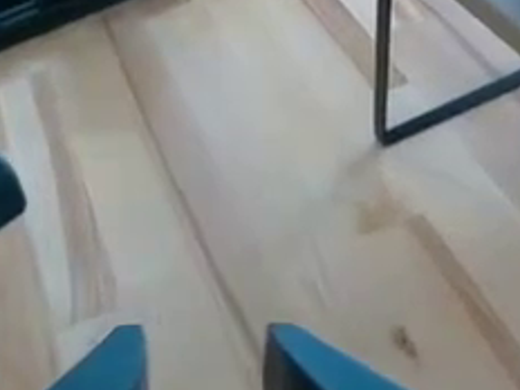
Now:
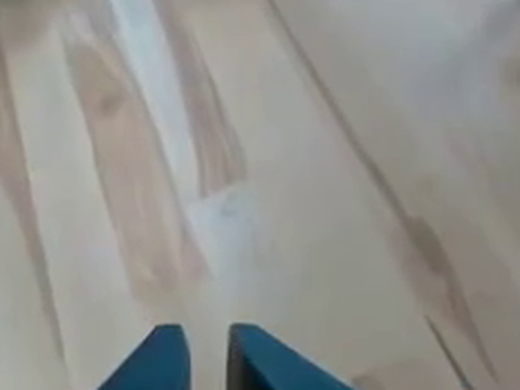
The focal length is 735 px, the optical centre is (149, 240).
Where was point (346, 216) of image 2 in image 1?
[206, 351]
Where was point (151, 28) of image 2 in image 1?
[38, 150]
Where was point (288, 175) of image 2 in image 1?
[154, 307]
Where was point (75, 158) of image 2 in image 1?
out of view
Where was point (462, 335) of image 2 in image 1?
out of view
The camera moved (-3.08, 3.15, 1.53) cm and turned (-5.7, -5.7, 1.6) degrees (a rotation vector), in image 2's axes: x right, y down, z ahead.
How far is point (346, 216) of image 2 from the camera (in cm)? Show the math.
Same point in image 1: (206, 351)
Lens distortion: small
With the camera's turn undone = (206, 351) rotated by (5.7, 5.7, -1.6) degrees = (282, 275)
Shift in x = 282 - 346 = -64 px
Pixels from centre = 282 - 149 = 133 px
Depth = (focal length · move right - pixels from centre · move ahead) / shift = (735 · (-3.08) - 133 · 1.53) / (-64) = (-2263.8 - 203.49) / (-64) = -2467.29 / (-64) = 38.6 cm
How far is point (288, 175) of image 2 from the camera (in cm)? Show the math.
Same point in image 1: (154, 307)
Lens distortion: small
With the camera's turn undone = (154, 307) rotated by (5.7, 5.7, -1.6) degrees = (228, 233)
Shift in x = 228 - 288 = -60 px
Pixels from centre = 228 - 149 = 79 px
Depth = (focal length · move right - pixels from centre · move ahead) / shift = (735 · (-3.08) - 79 · 1.53) / (-60) = (-2263.8 - 120.87) / (-60) = -2384.67 / (-60) = 39.7 cm
